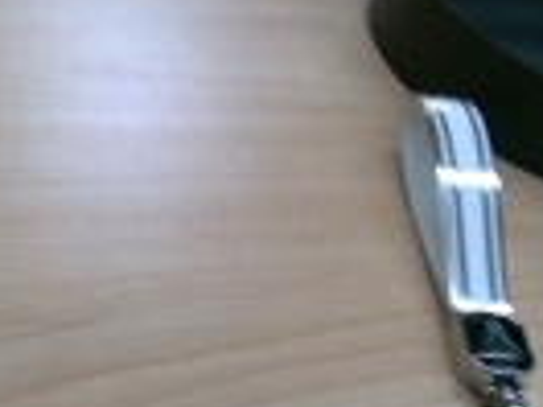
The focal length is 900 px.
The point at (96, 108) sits 246 mm from the camera.
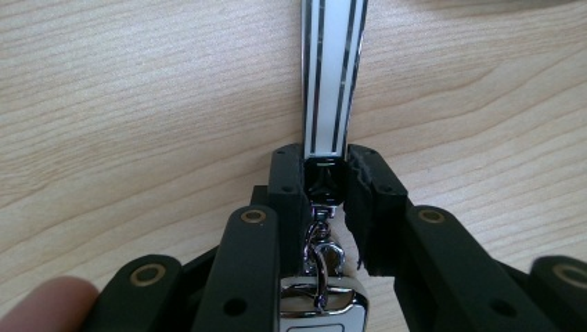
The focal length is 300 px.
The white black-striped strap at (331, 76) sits 82 mm from the camera.
